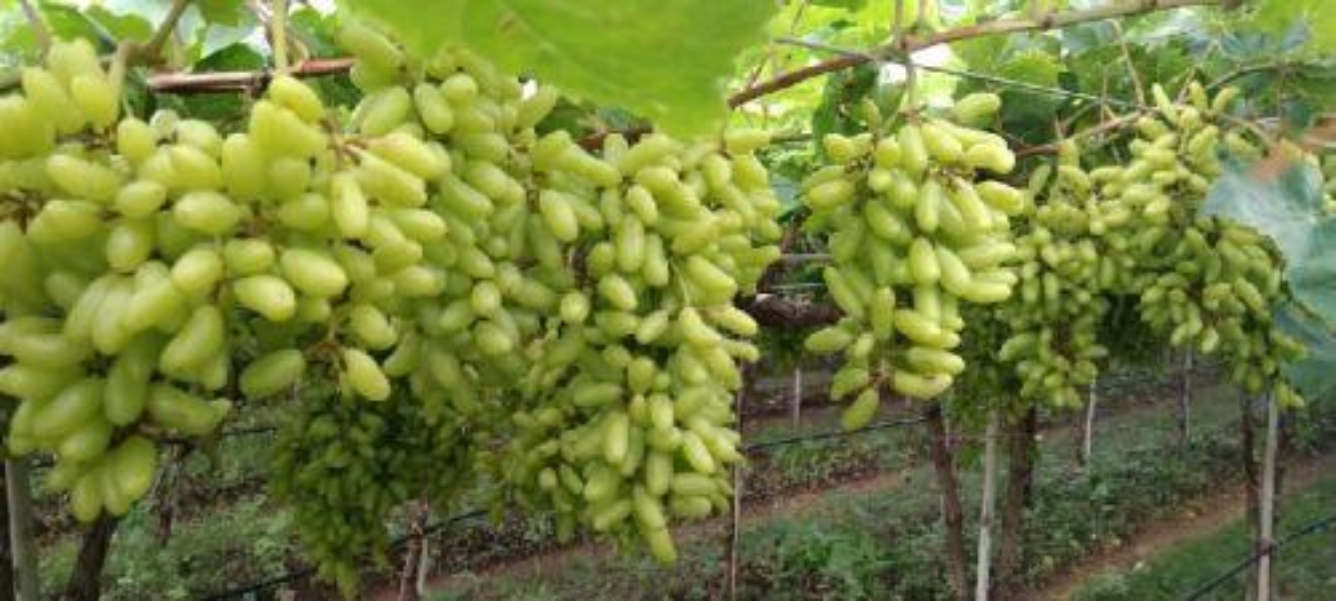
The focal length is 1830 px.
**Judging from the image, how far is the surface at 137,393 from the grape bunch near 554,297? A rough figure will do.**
9in

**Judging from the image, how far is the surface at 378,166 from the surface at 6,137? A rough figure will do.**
6in

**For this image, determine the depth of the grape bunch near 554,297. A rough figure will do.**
35in

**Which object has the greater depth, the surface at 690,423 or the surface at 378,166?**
the surface at 690,423

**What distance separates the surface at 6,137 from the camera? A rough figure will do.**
28in

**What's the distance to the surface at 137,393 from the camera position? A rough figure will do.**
29in

